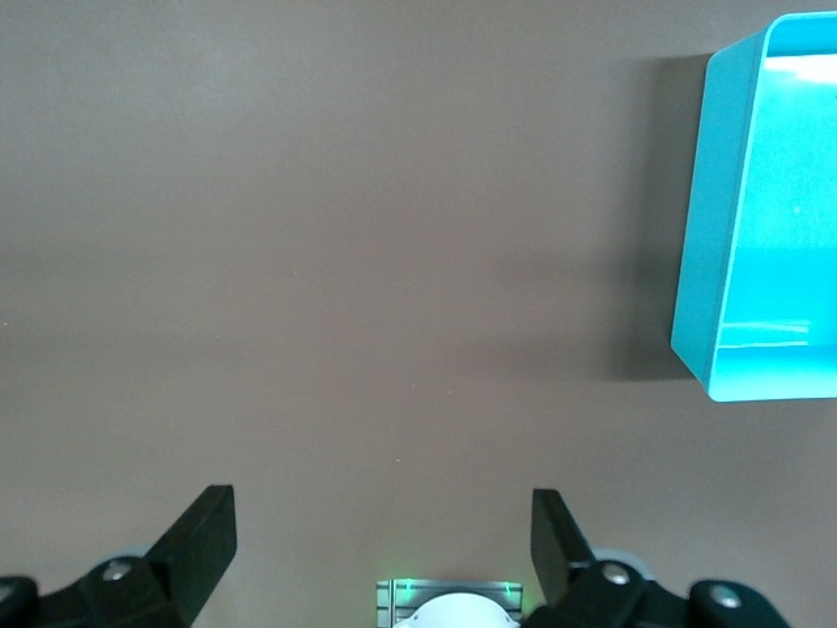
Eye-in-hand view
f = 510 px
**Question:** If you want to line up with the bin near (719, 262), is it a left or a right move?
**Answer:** Pretty sure it's right.

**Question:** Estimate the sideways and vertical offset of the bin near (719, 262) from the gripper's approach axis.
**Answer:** It's 28.3 centimetres right and 7.4 centimetres up in the gripper's frame.

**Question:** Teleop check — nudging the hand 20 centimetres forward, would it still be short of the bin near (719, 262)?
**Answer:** yes

